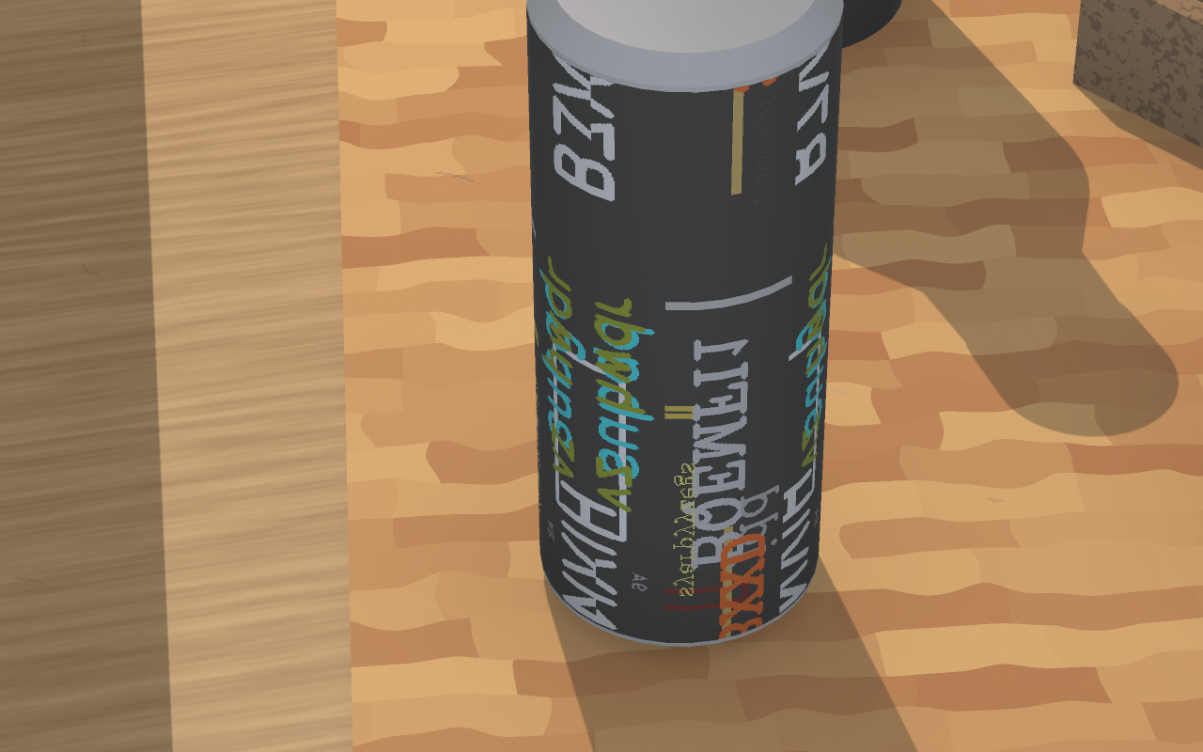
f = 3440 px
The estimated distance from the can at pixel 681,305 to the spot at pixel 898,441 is 4.5 in.
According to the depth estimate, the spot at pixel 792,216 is 22.8 in from the camera.
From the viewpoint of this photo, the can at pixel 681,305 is 23.0 in away.
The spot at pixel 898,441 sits 27.0 in from the camera.
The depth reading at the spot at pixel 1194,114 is 29.8 in.
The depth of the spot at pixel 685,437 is 23.7 in.
